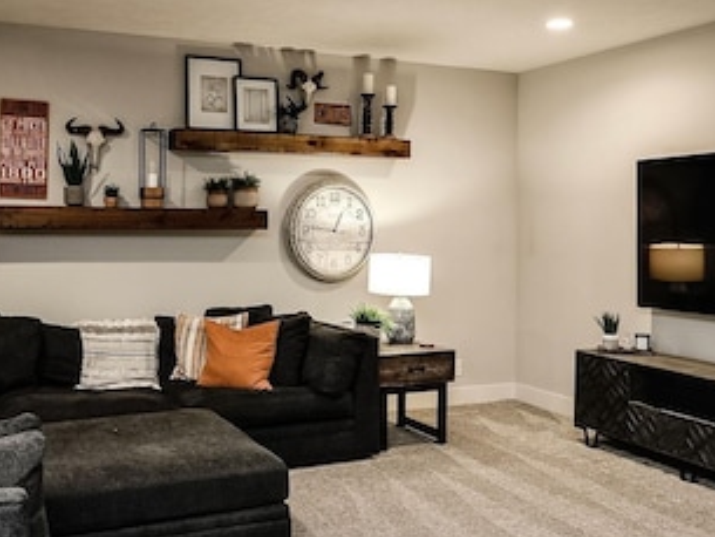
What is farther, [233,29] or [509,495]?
[233,29]

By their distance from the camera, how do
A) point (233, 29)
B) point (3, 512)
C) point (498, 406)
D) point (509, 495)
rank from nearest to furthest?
1. point (3, 512)
2. point (509, 495)
3. point (233, 29)
4. point (498, 406)

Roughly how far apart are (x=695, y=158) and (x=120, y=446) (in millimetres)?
3623

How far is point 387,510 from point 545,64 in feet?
12.2

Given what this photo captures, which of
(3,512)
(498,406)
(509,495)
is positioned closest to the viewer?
(3,512)

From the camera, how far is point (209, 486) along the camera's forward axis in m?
3.50

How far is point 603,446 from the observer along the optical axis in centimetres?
568

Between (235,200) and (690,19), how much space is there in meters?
2.90

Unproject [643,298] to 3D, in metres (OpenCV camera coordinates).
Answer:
(1.78, 0.20, 5.80)

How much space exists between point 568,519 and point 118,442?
6.88ft

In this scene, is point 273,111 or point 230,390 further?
point 273,111

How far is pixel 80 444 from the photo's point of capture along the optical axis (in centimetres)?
375

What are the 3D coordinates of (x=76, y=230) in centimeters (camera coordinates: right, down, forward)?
(-173, -23, 559)

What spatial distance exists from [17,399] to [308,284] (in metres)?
2.28

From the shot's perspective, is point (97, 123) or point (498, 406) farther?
point (498, 406)

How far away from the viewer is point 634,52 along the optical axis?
6.04 m

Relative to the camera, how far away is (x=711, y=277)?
17.4 ft

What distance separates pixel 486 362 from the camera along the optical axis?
23.1ft

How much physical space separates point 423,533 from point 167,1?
3.00m

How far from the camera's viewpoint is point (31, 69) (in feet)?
18.1

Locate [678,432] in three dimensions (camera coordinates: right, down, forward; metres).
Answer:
(1.74, 0.90, 5.01)

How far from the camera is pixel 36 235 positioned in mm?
5532

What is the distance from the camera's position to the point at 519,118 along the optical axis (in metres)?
7.13
